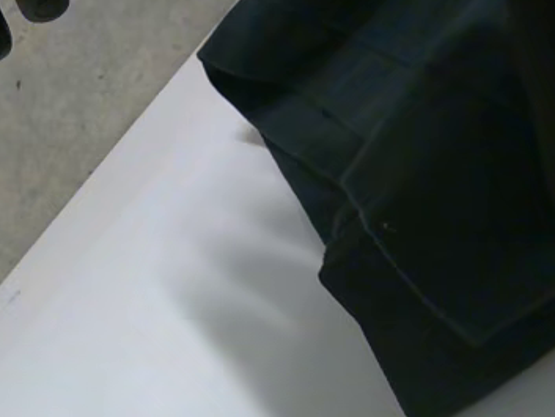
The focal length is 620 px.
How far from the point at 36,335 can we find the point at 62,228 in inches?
5.66

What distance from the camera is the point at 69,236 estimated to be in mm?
472

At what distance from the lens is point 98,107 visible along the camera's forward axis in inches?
21.37

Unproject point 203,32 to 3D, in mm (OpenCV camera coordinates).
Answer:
(-70, -165, 571)

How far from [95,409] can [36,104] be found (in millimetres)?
340

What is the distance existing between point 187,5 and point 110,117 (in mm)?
125

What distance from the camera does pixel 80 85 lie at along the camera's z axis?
0.53 metres

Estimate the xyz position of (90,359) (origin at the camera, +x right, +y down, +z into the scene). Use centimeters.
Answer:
(-9.2, 7.4, 29.7)

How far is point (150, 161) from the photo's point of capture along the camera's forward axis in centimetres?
44.3

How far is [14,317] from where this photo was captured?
0.44 metres

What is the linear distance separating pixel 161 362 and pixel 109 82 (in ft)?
1.18

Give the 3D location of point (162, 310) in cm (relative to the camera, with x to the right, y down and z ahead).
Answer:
(-5.2, 4.6, 27.7)

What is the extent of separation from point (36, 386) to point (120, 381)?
9.1cm

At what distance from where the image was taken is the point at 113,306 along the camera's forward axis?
320 millimetres

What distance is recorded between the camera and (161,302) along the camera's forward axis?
28.2 centimetres

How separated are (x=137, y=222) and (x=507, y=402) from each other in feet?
0.92

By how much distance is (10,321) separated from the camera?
44.0cm

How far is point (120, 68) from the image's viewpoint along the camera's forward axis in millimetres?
545
